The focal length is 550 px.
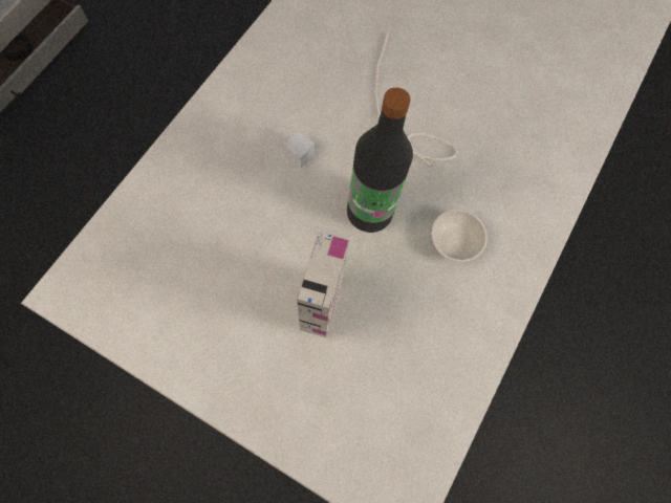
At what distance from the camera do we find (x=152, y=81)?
6.233 ft

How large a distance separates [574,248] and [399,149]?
4.197 ft

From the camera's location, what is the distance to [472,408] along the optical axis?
2.576ft

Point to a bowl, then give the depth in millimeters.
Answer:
[459, 235], 873 millimeters

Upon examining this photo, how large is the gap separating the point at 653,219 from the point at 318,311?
5.110ft

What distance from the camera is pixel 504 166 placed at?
3.031 feet

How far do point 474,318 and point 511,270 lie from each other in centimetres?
10.0

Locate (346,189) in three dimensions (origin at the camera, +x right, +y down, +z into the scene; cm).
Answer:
(1.8, -10.3, 89.7)

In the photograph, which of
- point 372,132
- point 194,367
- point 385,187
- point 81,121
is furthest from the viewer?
point 81,121

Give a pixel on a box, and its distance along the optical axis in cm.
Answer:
(322, 284), 65.0 cm

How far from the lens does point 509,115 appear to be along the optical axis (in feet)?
3.146

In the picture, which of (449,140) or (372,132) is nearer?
(372,132)

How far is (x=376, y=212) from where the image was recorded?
2.617ft

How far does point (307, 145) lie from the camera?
2.893 feet

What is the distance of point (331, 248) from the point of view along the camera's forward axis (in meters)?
0.666

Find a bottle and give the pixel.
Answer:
(381, 166)

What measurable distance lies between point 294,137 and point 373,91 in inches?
7.17

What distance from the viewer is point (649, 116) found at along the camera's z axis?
6.338 feet

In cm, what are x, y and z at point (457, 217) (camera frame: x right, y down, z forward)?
(19.5, -5.4, 87.0)

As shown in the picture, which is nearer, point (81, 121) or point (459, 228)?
point (459, 228)
